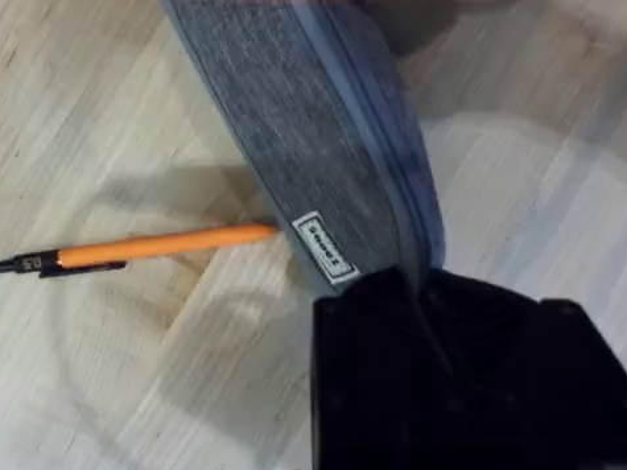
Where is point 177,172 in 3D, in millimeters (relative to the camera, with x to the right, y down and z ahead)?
(-75, -34, 262)

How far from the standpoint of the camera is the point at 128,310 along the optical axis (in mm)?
259

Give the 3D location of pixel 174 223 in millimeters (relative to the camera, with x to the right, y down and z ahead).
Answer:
(-76, -6, 262)

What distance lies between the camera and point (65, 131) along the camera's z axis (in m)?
0.255

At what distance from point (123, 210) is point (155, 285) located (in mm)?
44

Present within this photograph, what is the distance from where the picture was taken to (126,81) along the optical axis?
0.849ft

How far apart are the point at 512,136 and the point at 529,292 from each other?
91mm

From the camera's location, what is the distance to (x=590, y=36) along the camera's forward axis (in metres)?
0.287

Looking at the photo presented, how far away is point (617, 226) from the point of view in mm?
290

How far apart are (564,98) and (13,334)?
1.104ft

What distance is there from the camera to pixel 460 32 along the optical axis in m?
0.279

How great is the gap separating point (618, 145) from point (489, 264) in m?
0.105

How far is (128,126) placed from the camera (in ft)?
0.850

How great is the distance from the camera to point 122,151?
0.849 feet

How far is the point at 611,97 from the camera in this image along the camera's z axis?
289mm

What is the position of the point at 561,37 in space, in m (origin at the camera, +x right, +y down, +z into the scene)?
(0.144, -0.115, 0.286)

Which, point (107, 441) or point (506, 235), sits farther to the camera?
point (506, 235)

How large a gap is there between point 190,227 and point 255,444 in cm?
12.6

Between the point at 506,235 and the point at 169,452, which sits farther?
the point at 506,235

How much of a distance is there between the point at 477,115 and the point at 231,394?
0.692ft

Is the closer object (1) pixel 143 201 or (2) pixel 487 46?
(1) pixel 143 201
